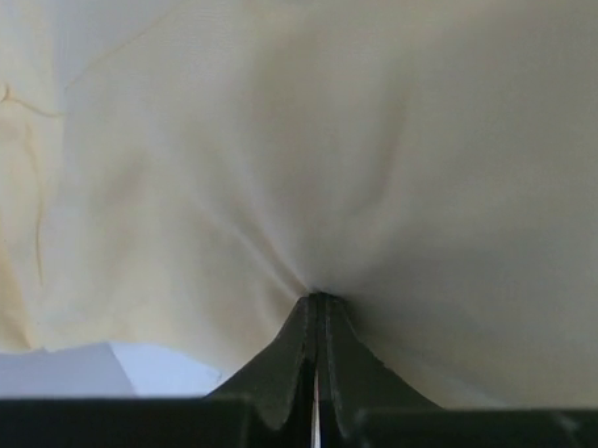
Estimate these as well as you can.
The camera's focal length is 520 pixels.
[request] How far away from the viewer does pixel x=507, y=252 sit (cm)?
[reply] The depth of pixel x=507, y=252 is 9.6 centimetres.
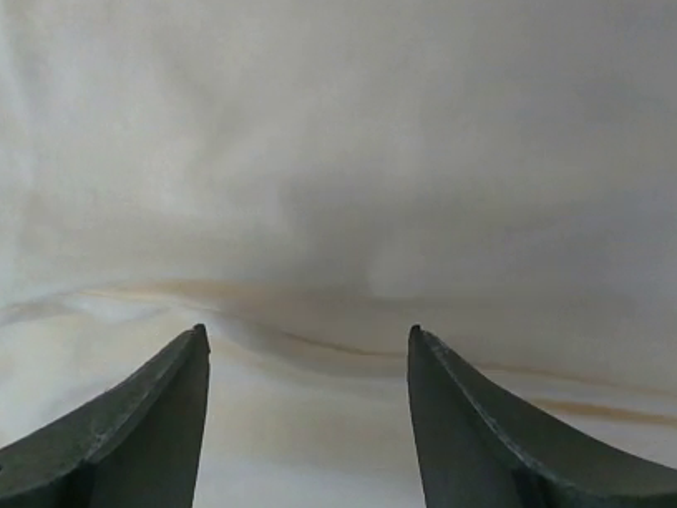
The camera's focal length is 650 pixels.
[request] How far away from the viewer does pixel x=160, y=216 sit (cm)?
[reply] The depth of pixel x=160, y=216 is 15.7 centimetres.
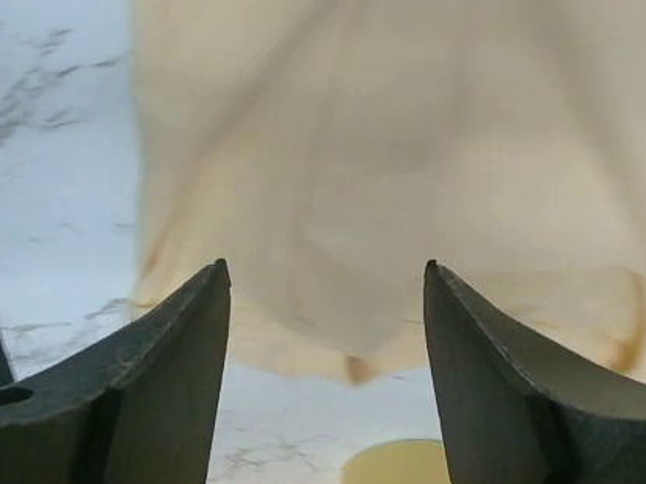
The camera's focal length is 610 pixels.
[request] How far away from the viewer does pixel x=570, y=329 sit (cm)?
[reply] The depth of pixel x=570, y=329 is 29.7 centimetres.
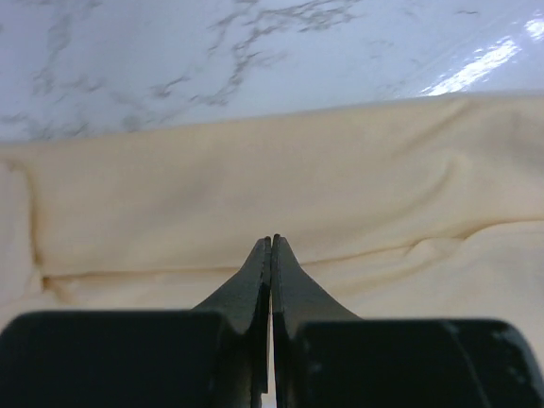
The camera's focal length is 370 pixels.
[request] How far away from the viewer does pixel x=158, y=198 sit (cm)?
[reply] The depth of pixel x=158, y=198 is 24.8 centimetres.
